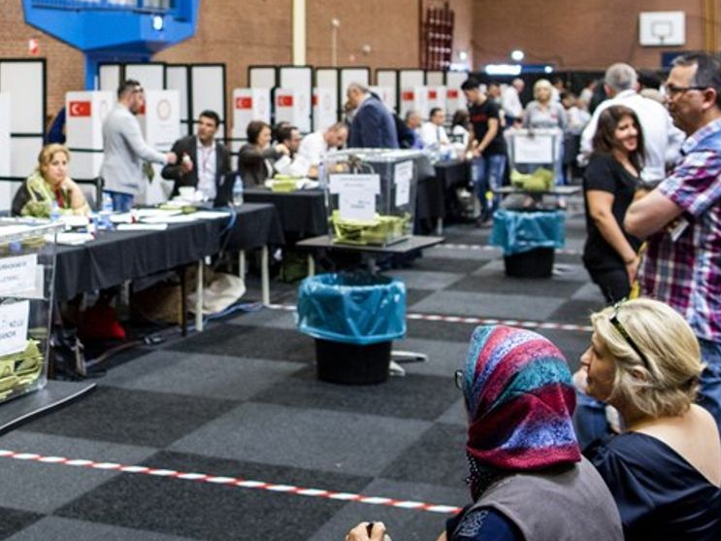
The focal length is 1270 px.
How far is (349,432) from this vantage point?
19.0ft

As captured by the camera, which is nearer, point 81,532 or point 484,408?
point 484,408

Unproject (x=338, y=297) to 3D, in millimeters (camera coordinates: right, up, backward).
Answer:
(-120, -137, -6552)

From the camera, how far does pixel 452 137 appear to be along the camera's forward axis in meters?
16.1

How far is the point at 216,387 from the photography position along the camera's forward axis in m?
6.58

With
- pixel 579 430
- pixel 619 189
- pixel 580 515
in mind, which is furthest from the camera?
pixel 619 189

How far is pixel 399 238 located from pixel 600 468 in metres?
4.49

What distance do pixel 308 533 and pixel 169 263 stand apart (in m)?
3.15

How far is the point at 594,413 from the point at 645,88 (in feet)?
21.6

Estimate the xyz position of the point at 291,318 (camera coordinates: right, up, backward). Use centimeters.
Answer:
(-47, -32, -858)

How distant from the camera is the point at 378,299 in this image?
259 inches

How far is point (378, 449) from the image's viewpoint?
5540 mm

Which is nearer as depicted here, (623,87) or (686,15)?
(623,87)

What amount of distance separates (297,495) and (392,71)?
50.1ft

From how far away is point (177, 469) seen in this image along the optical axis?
5.13 m

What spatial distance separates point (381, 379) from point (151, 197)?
4.31 m

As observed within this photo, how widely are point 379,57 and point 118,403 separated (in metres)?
16.7

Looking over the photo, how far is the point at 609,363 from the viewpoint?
278cm

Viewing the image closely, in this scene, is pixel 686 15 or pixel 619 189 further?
pixel 686 15

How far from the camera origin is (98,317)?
24.7 ft

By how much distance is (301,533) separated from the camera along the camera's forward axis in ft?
14.6

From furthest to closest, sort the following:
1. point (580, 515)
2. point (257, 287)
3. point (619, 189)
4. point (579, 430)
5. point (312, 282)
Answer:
point (257, 287) → point (312, 282) → point (619, 189) → point (579, 430) → point (580, 515)

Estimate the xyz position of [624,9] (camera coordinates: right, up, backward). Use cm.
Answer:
(503, 505, -2523)
